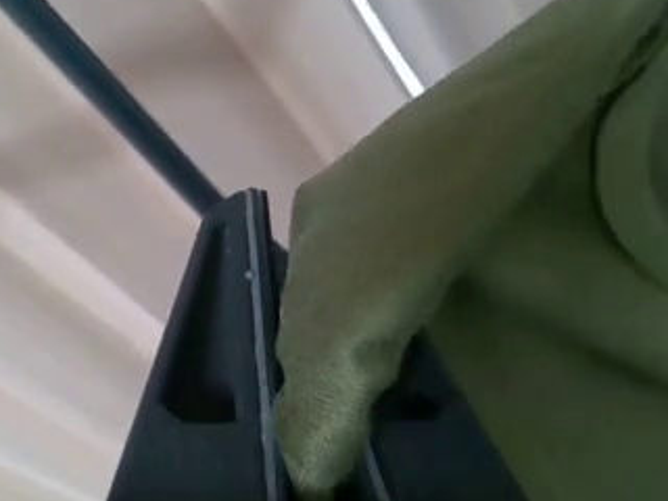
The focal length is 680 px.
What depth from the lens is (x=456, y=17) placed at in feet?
1.818

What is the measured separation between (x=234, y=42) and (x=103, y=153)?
0.147 meters

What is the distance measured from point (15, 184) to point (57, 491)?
1.697 ft

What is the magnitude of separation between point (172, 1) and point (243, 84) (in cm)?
9.1

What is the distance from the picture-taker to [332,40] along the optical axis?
54.2 cm

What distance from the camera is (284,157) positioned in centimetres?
61.7

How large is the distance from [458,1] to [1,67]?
0.360 m

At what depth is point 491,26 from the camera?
564 mm

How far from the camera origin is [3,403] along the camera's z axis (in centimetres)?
75.7

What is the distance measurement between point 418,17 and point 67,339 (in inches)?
18.60

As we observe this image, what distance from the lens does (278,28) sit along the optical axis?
1.735 ft

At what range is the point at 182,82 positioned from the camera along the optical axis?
1.822 feet

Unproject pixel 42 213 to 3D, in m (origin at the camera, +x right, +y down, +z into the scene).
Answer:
(-0.270, -0.035, 0.597)

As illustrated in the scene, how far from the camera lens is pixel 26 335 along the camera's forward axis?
690 millimetres

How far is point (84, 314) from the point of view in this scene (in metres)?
0.679

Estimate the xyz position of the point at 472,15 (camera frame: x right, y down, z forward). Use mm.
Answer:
(106, -186, 556)

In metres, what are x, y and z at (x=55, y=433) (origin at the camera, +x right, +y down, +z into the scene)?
(-0.350, 0.230, 0.812)

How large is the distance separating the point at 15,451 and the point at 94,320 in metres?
0.276
